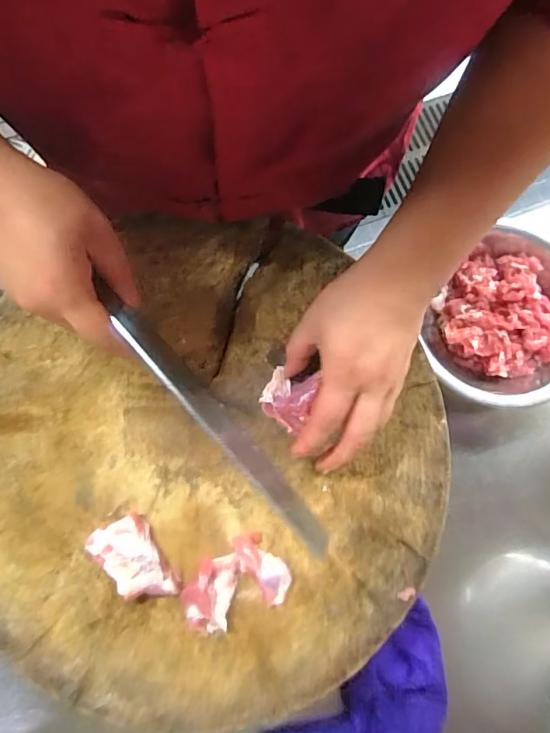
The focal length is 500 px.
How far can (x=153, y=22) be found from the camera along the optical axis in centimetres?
22.0

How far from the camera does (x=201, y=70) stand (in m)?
0.244

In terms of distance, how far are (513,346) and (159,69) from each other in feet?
1.256

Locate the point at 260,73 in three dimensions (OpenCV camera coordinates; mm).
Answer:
(-8, -155, 256)

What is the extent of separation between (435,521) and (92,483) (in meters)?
0.273

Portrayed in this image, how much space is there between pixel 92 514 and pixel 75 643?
0.297 feet

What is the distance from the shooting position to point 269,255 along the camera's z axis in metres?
0.437

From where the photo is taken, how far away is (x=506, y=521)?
56.3cm

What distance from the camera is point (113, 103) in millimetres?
270

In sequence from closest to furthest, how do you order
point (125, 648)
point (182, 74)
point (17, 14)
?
point (17, 14) → point (182, 74) → point (125, 648)

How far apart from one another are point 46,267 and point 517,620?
551mm

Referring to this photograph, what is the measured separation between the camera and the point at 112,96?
264 millimetres

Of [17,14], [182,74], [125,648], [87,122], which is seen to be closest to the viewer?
[17,14]

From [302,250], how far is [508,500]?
0.358m

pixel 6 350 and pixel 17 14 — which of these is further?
pixel 6 350

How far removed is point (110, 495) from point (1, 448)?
98mm

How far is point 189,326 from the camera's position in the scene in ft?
1.412

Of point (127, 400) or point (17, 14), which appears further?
point (127, 400)

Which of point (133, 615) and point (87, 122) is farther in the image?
point (133, 615)

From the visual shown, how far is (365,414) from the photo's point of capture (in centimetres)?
36.5

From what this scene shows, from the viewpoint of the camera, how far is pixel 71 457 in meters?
0.415

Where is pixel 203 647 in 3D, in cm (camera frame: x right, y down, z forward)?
(-5.5, 21.0, 39.3)

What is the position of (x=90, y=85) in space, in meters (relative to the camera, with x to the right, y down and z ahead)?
(-0.099, -0.151, 0.257)
